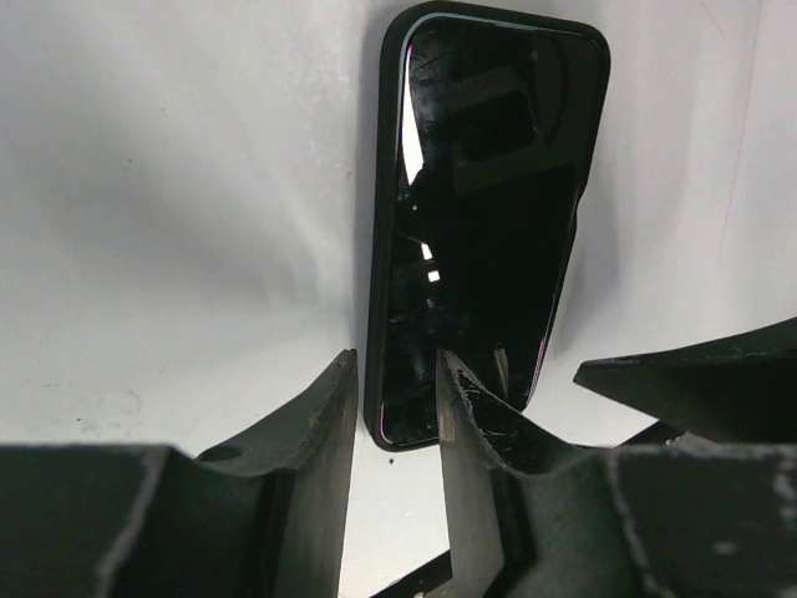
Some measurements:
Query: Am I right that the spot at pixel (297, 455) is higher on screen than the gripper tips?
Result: No.
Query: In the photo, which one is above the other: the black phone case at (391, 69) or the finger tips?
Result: The black phone case at (391, 69).
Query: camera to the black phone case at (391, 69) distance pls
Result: 13.1 cm.
